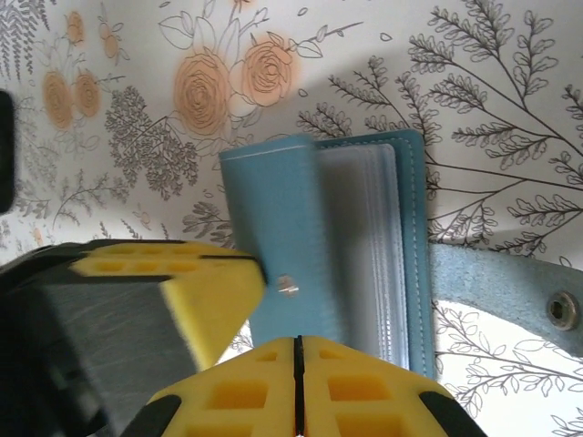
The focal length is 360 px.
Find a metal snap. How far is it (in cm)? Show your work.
Location: (563, 311)
Edges: (563, 291), (563, 330)
Apparent size = 330 − 291 = 39 px
True size ≈ 1.2 cm
Depth = focal length × true size / apparent size = 360 × 1.2 / 39 = 11.1 cm
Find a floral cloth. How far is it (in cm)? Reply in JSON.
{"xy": [132, 90], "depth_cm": 20.3}
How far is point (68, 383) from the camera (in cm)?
11.3
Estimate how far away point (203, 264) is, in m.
0.123
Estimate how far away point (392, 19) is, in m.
0.120
